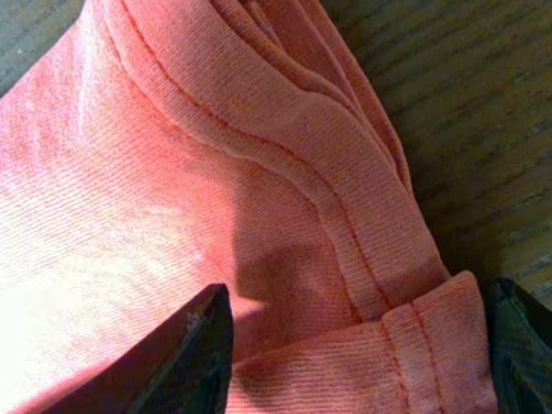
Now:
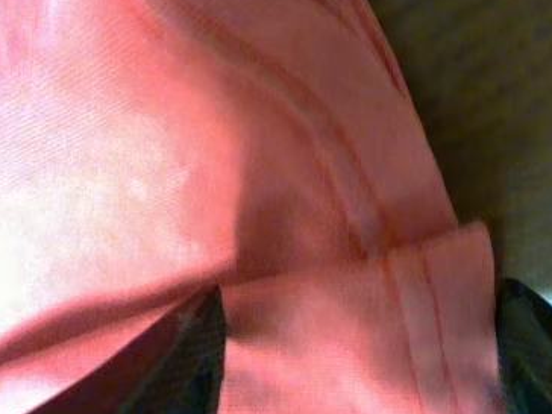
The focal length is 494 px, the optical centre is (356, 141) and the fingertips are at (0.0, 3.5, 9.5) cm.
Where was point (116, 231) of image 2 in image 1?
[133, 310]
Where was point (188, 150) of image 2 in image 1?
[202, 235]
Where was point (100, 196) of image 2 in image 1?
[119, 279]
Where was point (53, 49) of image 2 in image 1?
[80, 150]
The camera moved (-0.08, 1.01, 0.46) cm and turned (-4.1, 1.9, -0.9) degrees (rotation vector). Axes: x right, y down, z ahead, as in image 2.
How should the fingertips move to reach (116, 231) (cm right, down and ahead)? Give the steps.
Match in image 1: (133, 310)
Lens distortion: small
Corrected for the turn = (133, 310) rotated by (4.1, -1.9, 0.9) degrees = (116, 270)
Shift in y = 270 - 231 = 39 px
Pixels from centre = 270 - 141 = 129 px
Depth = (focal length * move down - pixels from centre * move ahead) / shift = (494 * 1.01 - 129 * 0.46) / 39 = (498.94 - 59.34) / 39 = 439.6 / 39 = 11.3 cm
Right of the camera = (x - centre x) * depth / focal length = (116 - 356) * 11.3 / 494 = -5.5 cm
Down from the camera = (y - centre y) * depth / focal length = (231 - 141) * 11.3 / 494 = 2.1 cm
Offset = (right, down, depth) - fingertips = (-5.5, 2.1, 11.3) - (0.0, 3.5, 9.5) = (-5.5, -1.4, 1.8) cm
If I closed now, would that point be between the fingertips? no
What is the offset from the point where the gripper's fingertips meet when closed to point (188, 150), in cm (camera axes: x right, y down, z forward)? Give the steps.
Match in image 1: (202, 235)
Lens distortion: small
Corrected for the turn = (202, 235) rotated by (4.1, -1.9, 0.9) degrees = (184, 197)
Shift in y = 197 - 150 = 47 px
Pixels from centre = 197 - 141 = 56 px
Depth = (focal length * move down - pixels from centre * move ahead) / shift = (494 * 1.01 - 56 * 0.46) / 47 = (498.94 - 25.76) / 47 = 473.18 / 47 = 10.1 cm
Right of the camera = (x - centre x) * depth / focal length = (188 - 356) * 10.1 / 494 = -3.4 cm
Down from the camera = (y - centre y) * depth / focal length = (150 - 141) * 10.1 / 494 = 0.2 cm
Offset = (right, down, depth) - fingertips = (-3.4, 0.2, 10.1) - (0.0, 3.5, 9.5) = (-3.4, -3.3, 0.6) cm
If I closed now, would that point be between the fingertips? no
